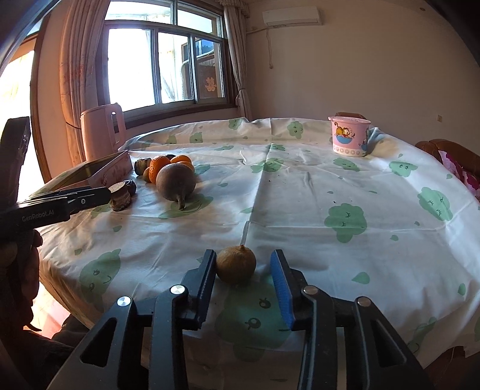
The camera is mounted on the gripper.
How wide is the small brown fruit at pixel [235, 262] from the gripper's point of view?
a) 10.7 cm
b) 5.0 cm
c) 1.1 cm
d) 2.3 cm
d
